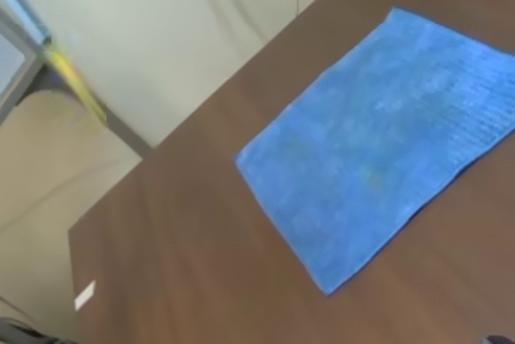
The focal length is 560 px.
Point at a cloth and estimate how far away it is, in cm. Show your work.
Pixel: (421, 98)
Opposite edges: (278, 228), (481, 45)
Size in the image = √((481 - 278)² + (228 - 45)²) = 273 px
True size ≈ 30.4 cm
Distance from the camera = focal length × true size / size in the image = 560 × 30.4 / 273 = 62.4 cm
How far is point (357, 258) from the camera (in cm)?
54.5
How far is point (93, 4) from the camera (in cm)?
151.9
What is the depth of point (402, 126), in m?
0.62
